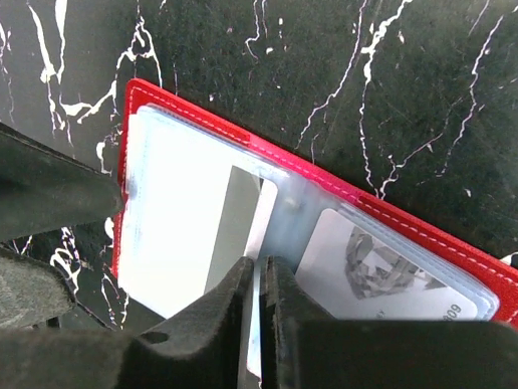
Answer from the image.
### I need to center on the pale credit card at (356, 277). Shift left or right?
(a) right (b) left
(a)

